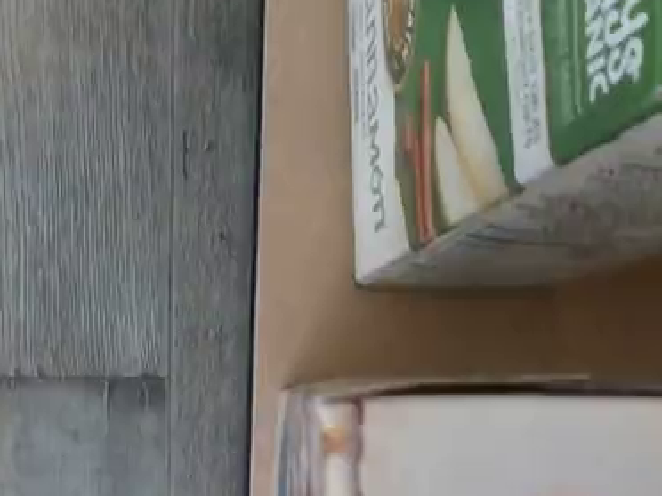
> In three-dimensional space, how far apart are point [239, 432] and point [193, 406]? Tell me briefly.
Close to 0.020 m.
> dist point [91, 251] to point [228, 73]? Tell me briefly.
About 0.085 m.
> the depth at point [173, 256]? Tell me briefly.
0.400 m, roughly.
